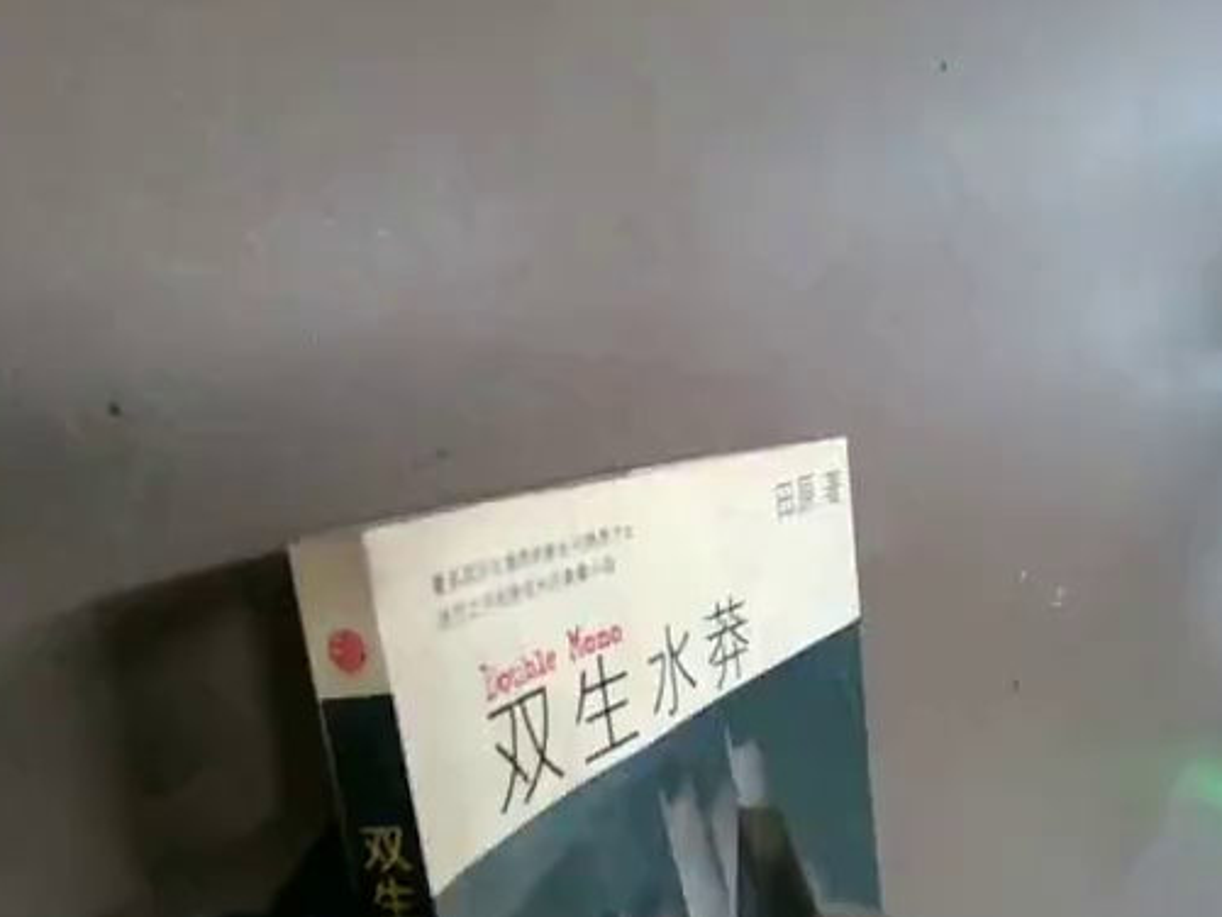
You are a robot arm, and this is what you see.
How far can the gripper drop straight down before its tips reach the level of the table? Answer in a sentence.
The fingertips are 3.1 cm off the table.
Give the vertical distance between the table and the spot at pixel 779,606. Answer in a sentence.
The spot at pixel 779,606 is 1.9 cm above the table.
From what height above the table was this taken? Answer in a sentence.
The camera is 14.3 cm above the table.
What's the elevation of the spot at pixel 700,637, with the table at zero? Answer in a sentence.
The spot at pixel 700,637 is 2.3 cm above the table.
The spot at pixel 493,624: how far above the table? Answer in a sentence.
The spot at pixel 493,624 is 3.1 cm above the table.
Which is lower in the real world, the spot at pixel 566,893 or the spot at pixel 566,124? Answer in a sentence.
Of the spot at pixel 566,893 and the spot at pixel 566,124, the spot at pixel 566,124 is lower.
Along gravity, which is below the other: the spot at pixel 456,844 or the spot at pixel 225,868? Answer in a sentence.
Of the spot at pixel 456,844 and the spot at pixel 225,868, the spot at pixel 225,868 is lower.
